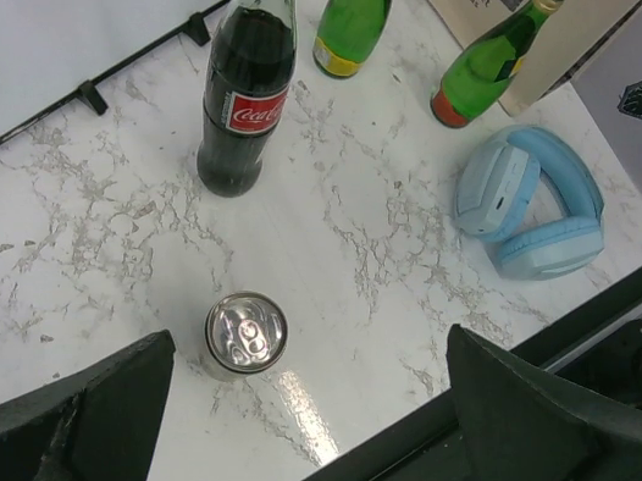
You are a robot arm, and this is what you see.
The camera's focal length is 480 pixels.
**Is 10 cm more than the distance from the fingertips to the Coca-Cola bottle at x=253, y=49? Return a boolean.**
False

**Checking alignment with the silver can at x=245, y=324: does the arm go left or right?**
Left

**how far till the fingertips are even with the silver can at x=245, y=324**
About 10.1 cm

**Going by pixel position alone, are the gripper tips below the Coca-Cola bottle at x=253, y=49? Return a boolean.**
True

